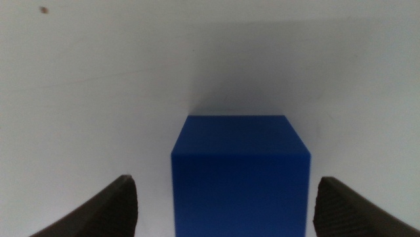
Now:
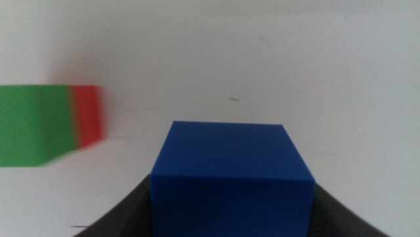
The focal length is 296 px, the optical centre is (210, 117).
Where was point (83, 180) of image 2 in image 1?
out of view
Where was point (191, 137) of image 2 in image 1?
moved
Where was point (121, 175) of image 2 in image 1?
out of view
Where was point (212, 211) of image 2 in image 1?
moved
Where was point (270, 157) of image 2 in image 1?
on the gripper
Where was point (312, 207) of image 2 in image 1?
on the gripper
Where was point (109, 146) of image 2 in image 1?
out of view
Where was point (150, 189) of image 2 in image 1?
on the gripper
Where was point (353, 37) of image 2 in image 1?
out of view
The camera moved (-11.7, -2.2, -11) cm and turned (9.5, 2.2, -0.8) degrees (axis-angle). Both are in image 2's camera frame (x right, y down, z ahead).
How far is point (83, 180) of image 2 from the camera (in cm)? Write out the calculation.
Match in image 1: out of view, so can't triangulate
Estimated depth ≈ 28.8 cm
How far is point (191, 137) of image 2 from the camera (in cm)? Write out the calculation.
Match in image 1: it moved, so can't triangulate
Estimated depth ≈ 14.3 cm
